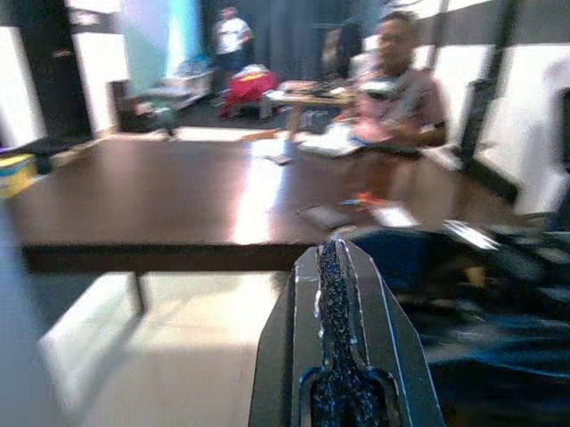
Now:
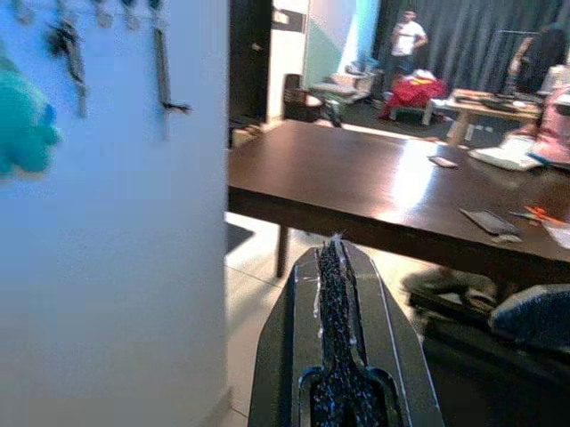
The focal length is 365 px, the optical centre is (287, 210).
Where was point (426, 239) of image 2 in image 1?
[266, 253]
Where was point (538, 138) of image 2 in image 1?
[356, 121]
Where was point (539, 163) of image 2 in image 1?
[360, 145]
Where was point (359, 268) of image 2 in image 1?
on the gripper
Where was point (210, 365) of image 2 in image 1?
out of view
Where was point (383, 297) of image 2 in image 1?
on the gripper
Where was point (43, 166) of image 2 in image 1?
out of view
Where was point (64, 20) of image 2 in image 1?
out of view
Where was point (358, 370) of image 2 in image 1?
on the gripper
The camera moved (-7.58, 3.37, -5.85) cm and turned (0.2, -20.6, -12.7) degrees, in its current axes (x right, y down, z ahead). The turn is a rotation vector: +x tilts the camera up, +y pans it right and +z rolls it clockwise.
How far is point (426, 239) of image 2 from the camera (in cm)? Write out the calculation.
In image 1: (266, 253)
Lens distortion: small
Corrected for the turn = (266, 253) rotated by (-0.2, 20.6, 12.7) degrees = (390, 265)
Disparity in x = 390 - 426 = -36 px
Pixels from centre = 390 - 287 = 103 px
Depth = (focal length * move right - pixels from centre * move ahead) / disparity = (365 * (-7.58) - 103 * (-5.85)) / (-36) = (-2766.7 - (-602.55)) / (-36) = -2164.15 / (-36) = 60.1 cm
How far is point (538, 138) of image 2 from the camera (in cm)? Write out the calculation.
In image 1: (356, 121)
Lens distortion: small
Corrected for the turn = (356, 121) rotated by (-0.2, 20.6, 12.7) degrees = (530, 144)
Disparity in x = 530 - 538 = -8 px, too small to triangulate
Depth ≈ 136.5 cm
